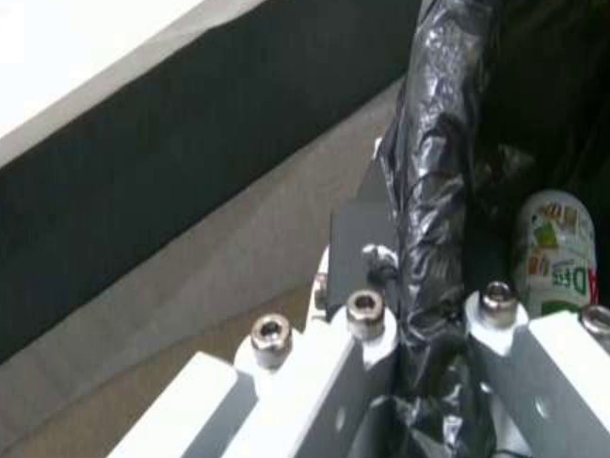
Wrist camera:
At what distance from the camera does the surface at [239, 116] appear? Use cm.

Around 35.0 cm.

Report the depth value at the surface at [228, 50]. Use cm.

Roughly 31.1 cm.

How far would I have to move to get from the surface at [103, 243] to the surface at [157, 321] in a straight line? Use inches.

I'd say 5.0 in.

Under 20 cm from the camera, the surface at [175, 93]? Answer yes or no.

No

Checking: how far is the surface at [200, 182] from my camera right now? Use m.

I'd estimate 0.366 m.

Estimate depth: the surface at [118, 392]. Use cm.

The camera is 49.1 cm from the surface at [118, 392].

